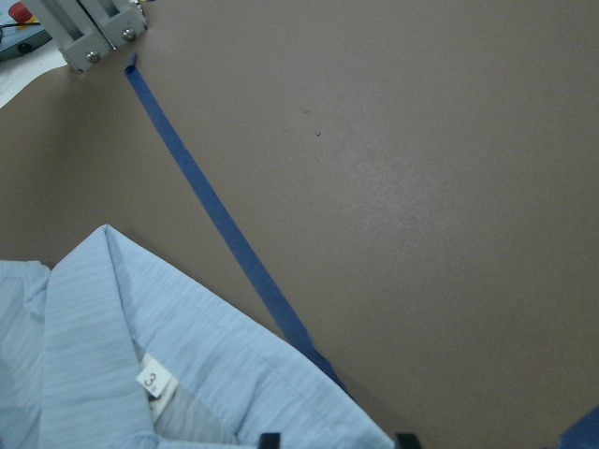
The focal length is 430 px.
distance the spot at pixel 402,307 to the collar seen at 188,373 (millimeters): 103
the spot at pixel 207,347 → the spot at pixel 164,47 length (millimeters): 247
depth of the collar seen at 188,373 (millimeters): 200
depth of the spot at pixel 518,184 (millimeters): 206
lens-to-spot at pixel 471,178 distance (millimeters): 215
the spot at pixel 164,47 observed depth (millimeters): 339
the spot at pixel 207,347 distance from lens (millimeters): 204
